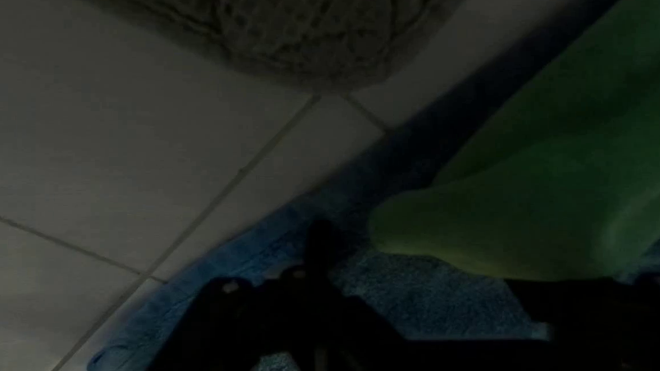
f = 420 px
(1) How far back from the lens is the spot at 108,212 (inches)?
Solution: I'd say 5.9 in.
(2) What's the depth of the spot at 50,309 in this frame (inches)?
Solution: Around 7.2 in.
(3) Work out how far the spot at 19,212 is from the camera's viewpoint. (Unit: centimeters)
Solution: Around 14.6 cm.
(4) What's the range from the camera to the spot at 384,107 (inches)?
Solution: 5.1 in or so.
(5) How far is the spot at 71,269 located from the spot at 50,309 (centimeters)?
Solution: Around 3.0 cm.
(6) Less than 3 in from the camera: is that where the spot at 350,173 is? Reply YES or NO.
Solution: NO
